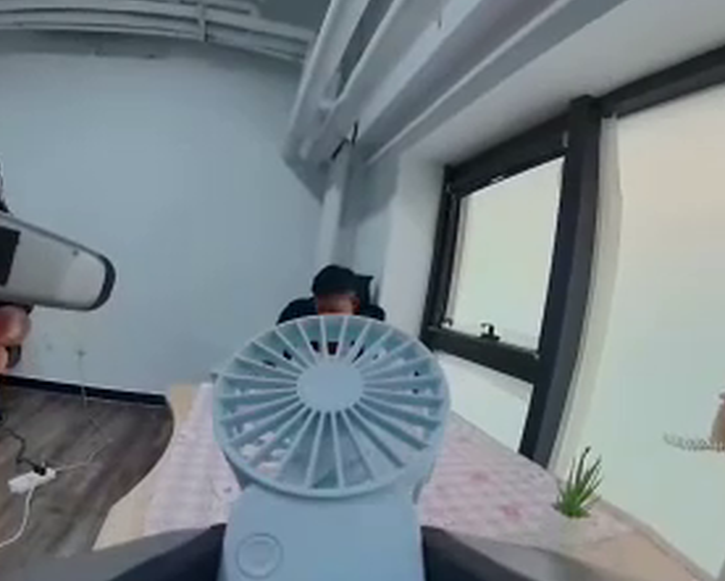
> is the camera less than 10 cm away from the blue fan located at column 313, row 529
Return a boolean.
true
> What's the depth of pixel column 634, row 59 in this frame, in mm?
Roughly 931 mm from the viewpoint.
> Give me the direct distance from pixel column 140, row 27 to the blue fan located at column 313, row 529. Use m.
approx 3.411 m
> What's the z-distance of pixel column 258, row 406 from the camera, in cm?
That's 10.3 cm.
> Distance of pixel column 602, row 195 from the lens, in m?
The depth is 1.170 m.
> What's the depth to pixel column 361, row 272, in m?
2.480 m or so.
